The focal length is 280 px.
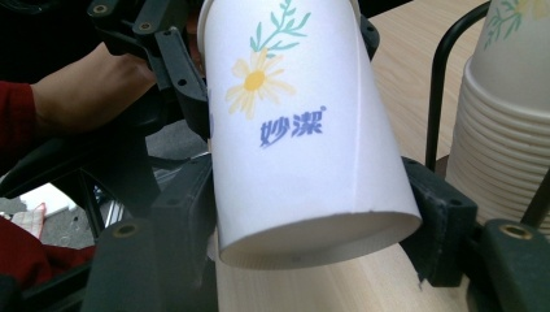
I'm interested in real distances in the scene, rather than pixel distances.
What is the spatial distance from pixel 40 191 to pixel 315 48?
1993 millimetres

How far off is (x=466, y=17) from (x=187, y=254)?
161 millimetres

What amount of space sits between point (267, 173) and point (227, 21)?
0.144 feet

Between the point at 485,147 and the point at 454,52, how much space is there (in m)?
0.256

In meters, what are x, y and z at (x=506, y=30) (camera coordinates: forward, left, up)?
(0.105, -0.087, 0.047)

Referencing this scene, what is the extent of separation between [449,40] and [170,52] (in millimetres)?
129

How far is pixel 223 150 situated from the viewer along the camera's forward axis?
6.7 cm

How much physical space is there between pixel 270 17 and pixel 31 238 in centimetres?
35.0

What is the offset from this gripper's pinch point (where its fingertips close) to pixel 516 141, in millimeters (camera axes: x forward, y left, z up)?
(6, -94, 13)

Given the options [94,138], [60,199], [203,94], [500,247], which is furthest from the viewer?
[60,199]

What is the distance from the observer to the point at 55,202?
1455 millimetres

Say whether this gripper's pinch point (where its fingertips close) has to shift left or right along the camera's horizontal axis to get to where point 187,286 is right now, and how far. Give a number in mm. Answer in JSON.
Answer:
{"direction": "left", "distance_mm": 27}

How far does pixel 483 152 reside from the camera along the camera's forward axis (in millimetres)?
135

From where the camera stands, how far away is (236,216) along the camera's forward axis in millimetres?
61

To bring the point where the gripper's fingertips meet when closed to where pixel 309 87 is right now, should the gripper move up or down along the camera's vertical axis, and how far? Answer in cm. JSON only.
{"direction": "up", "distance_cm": 2.1}

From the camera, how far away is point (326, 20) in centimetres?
7.0

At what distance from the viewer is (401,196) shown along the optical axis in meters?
0.061

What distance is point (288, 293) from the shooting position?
0.198m

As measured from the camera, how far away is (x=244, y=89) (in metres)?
0.066

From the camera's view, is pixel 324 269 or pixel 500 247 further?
pixel 324 269

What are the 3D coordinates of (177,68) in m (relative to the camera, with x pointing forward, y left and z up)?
(0.096, 0.033, 0.030)

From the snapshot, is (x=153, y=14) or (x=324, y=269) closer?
(x=153, y=14)

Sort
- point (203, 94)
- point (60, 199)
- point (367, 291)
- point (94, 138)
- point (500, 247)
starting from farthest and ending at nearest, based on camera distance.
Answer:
point (60, 199) > point (94, 138) > point (367, 291) > point (203, 94) > point (500, 247)

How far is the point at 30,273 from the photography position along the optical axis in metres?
0.257

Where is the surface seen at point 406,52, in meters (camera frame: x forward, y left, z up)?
(0.362, -0.171, 0.133)

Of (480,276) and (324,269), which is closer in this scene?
(480,276)

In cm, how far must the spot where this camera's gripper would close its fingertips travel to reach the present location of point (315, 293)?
12.0
